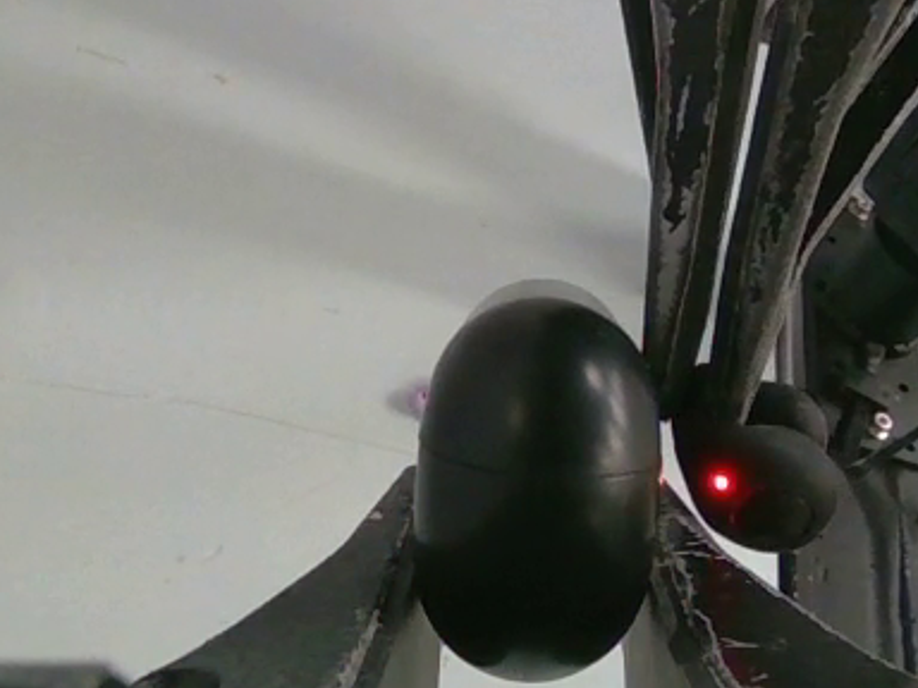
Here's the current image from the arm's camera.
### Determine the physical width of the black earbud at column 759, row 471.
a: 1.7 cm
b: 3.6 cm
a

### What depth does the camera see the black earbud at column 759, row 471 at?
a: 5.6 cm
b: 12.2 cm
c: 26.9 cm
b

